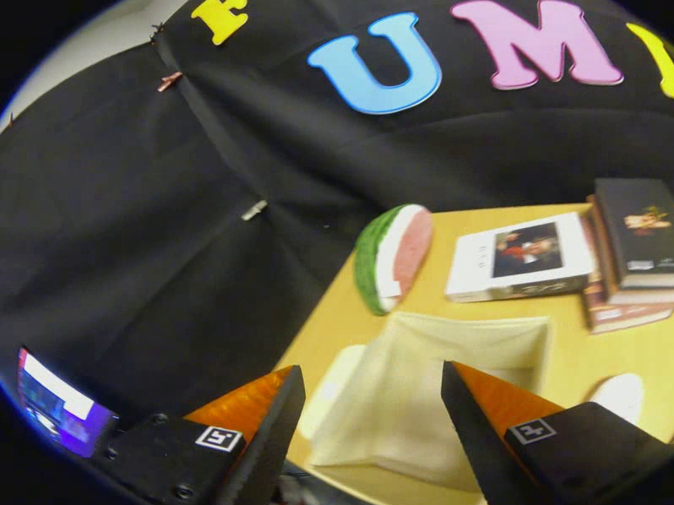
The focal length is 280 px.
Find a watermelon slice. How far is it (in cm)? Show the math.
Pixel: (396, 236)
Opposite edges: (357, 241), (418, 269)
Span in the image = √((418 - 357)² + (269 - 241)²) = 67 px
Actual span ≈ 14.9 cm
Distance from the camera = focal length · actual span / span in the image = 280 · 14.9 / 67 = 62.3 cm
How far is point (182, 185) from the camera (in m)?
0.735
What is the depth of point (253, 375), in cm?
86.8
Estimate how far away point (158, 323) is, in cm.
65.2
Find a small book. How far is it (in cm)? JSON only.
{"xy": [520, 261], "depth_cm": 45.2}
